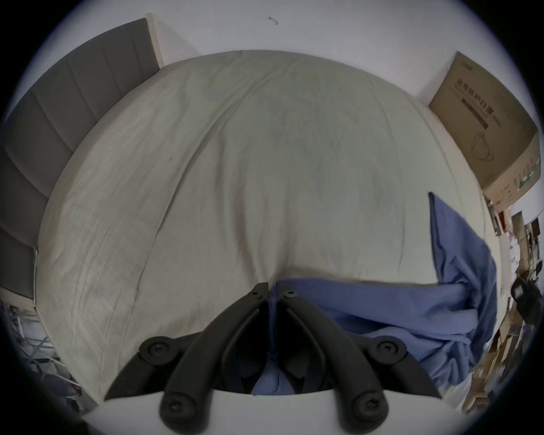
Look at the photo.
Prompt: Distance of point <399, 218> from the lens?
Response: 152 mm.

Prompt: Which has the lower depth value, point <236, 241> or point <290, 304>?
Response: Point <290, 304>.

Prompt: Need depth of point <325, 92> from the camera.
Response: 257 mm.

